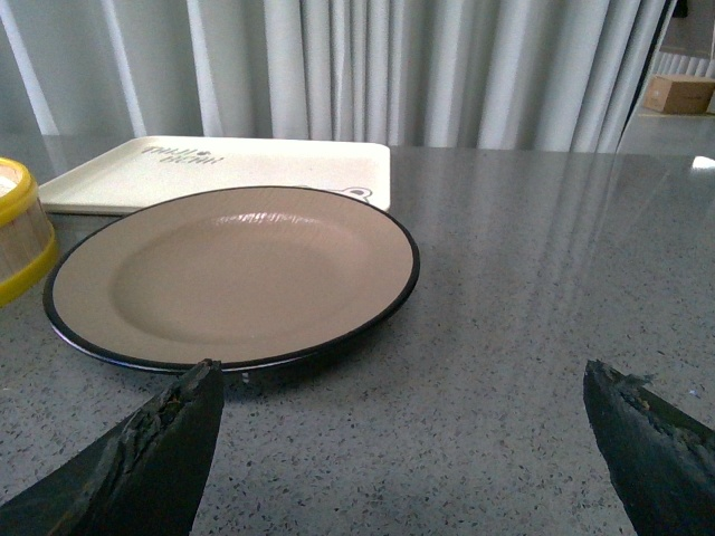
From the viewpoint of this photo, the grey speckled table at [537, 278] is 36.1 cm away.
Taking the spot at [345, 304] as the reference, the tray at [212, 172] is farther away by 31.6 cm.
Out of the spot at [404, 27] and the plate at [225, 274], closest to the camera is the plate at [225, 274].
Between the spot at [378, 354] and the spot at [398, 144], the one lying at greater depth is the spot at [398, 144].
